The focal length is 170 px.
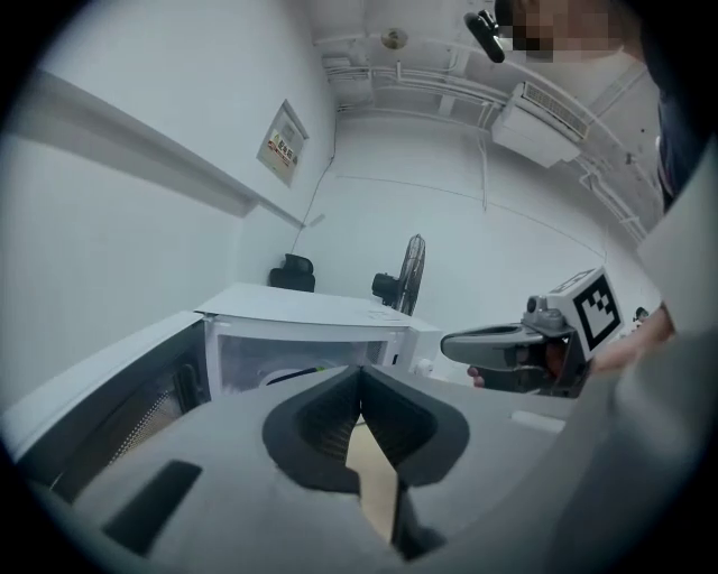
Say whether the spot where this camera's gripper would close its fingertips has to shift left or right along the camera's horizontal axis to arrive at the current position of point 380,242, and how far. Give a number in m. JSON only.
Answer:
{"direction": "right", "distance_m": 0.204}

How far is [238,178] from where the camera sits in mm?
745

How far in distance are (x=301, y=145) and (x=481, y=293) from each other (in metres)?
2.280

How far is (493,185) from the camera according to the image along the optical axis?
1495mm

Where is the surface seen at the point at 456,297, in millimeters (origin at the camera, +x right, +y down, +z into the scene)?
(987, 137, 1601)

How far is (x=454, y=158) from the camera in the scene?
1.540m

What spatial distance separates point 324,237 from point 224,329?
1678mm

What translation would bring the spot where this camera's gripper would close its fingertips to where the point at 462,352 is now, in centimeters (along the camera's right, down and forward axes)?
(9.5, 1.5, 3.8)

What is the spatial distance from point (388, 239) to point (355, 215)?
436 millimetres

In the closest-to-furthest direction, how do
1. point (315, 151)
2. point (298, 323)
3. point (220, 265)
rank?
point (298, 323) < point (220, 265) < point (315, 151)

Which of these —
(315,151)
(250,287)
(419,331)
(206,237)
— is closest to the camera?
(419,331)

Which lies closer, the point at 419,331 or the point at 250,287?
the point at 419,331

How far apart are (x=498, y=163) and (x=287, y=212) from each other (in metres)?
2.491

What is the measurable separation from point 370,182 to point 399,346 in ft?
6.026

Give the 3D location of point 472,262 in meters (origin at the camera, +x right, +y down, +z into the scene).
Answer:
(1.175, -0.224, 1.566)

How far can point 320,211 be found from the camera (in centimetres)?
173.8

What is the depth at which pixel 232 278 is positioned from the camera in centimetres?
104.7

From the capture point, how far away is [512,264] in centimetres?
150.0

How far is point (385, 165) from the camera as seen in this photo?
1.649 metres

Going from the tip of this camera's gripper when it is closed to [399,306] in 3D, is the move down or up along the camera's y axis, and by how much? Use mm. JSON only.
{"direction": "down", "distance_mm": 93}

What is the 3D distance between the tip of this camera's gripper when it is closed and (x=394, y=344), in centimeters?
22.4

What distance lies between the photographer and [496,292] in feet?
5.043

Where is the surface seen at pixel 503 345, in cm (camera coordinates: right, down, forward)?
(12.8, 5.5, 12.0)

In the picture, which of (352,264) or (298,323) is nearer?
(298,323)

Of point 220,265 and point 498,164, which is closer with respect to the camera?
point 220,265

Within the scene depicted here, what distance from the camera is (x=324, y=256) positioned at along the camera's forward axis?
1754 millimetres

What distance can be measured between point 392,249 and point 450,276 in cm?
65.9
